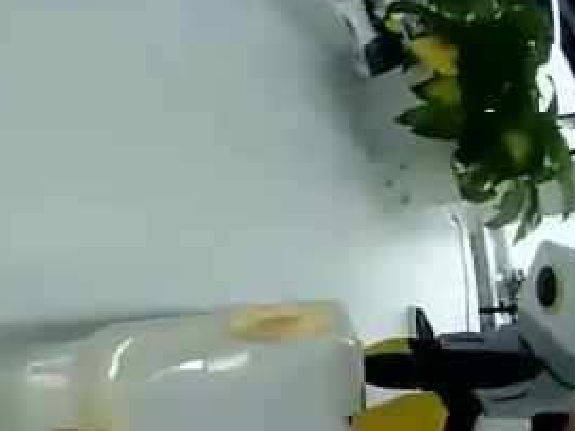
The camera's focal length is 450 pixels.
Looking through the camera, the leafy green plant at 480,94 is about 49.4 centimeters away.
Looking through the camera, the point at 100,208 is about 20.1 centimeters away.
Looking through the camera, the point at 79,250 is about 18.4 centimeters away.
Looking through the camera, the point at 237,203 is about 30.3 centimeters away.
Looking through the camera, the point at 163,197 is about 24.1 centimeters away.
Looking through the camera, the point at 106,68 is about 22.8 centimeters away.
